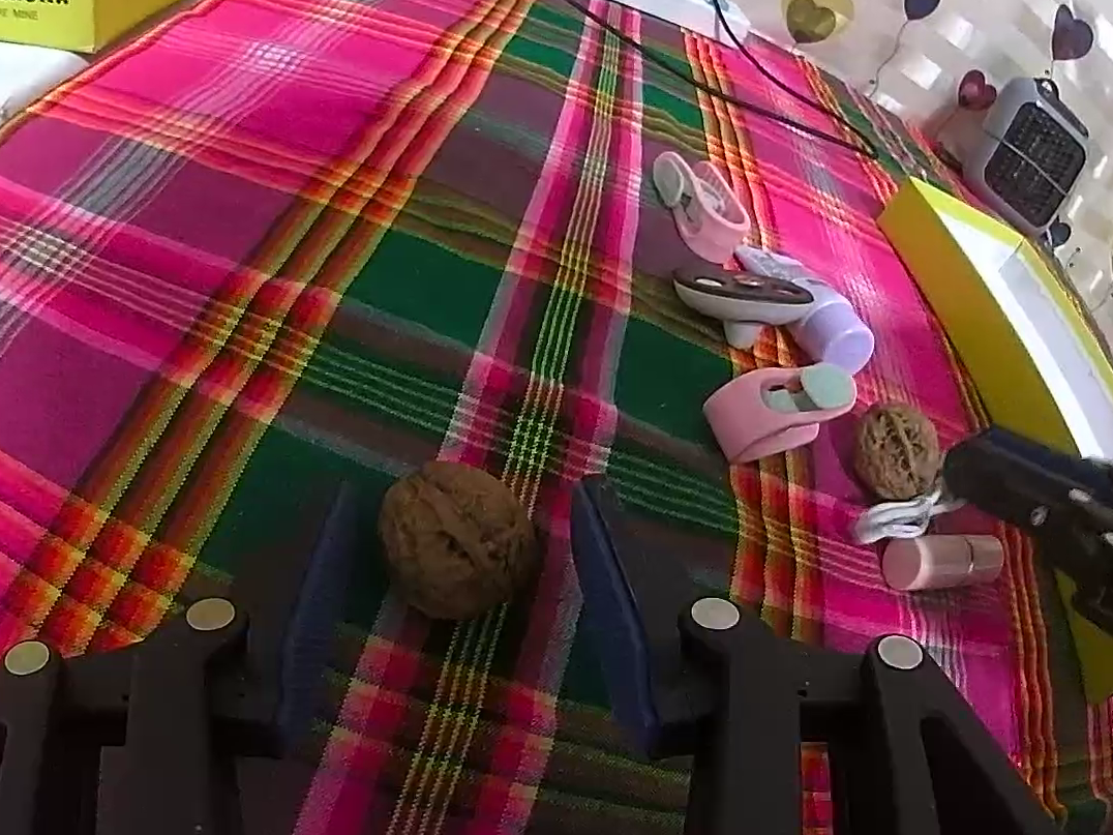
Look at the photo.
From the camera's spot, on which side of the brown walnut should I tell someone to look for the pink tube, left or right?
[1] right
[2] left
1

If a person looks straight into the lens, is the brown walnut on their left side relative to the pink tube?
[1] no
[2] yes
1

